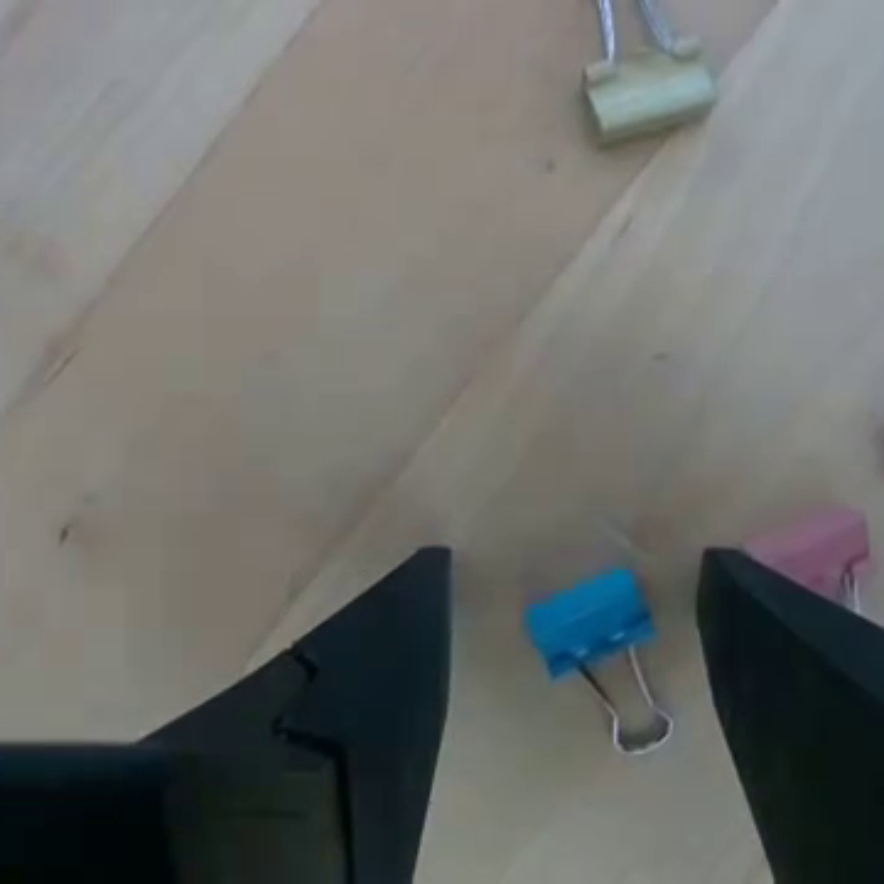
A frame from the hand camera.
- fingertips to the pale yellow clip at column 647, row 96: Right: 9 mm, up: 62 mm, forward: 4 mm.
- depth to the small blue binder clip at column 588, row 622: 97 mm.
- sideways move to the small blue binder clip at column 588, row 622: Right: 3 mm.
